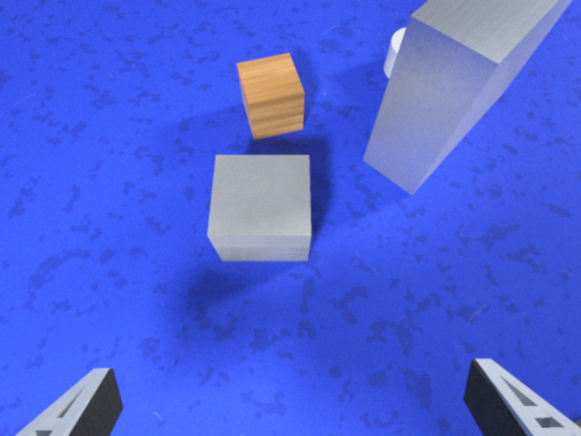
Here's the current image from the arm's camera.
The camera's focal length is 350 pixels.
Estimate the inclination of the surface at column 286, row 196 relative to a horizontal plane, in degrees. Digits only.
0
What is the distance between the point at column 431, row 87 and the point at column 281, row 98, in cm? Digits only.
8
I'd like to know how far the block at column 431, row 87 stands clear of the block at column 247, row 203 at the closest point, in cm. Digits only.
4
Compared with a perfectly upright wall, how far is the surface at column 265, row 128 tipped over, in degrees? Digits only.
0
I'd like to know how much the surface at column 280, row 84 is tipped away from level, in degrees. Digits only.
0
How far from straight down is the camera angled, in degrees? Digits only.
25
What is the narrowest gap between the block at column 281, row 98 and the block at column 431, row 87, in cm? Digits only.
4
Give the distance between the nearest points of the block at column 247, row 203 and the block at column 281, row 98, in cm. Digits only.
4
